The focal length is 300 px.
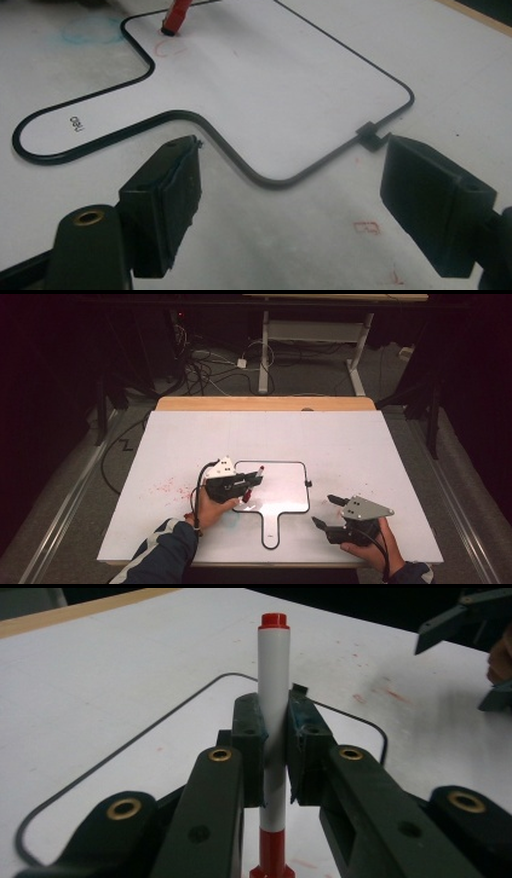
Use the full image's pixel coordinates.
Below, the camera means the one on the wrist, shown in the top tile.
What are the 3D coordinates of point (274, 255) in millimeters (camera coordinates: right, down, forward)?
(9, 52, 141)

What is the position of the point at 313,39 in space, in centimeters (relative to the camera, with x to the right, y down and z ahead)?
(5.2, -9.7, 27.1)

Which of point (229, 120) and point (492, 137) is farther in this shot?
point (492, 137)

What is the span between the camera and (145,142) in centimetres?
17.6

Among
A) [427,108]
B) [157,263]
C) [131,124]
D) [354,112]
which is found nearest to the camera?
[157,263]

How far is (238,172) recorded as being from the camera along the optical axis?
6.69 inches

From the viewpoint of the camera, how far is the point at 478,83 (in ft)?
0.867

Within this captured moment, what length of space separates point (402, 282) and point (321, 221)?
0.153ft

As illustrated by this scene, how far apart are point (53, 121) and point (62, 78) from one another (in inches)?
1.76

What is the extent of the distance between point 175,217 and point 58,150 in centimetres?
12.1

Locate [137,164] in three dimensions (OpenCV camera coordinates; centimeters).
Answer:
(-6.5, 1.1, 16.6)

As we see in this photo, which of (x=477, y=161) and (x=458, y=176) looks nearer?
(x=458, y=176)

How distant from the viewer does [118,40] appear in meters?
0.240

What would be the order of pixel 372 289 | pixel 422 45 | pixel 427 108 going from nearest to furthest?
1. pixel 372 289
2. pixel 427 108
3. pixel 422 45

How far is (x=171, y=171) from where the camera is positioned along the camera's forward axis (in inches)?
3.02

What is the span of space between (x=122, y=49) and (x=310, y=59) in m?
0.148

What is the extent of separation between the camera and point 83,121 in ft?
0.580

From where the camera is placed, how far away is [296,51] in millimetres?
253

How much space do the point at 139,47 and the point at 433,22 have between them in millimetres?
319

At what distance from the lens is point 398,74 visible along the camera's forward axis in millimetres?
257

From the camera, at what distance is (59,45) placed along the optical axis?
227 millimetres

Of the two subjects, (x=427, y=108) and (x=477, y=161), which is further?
(x=427, y=108)

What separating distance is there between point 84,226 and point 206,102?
0.466ft
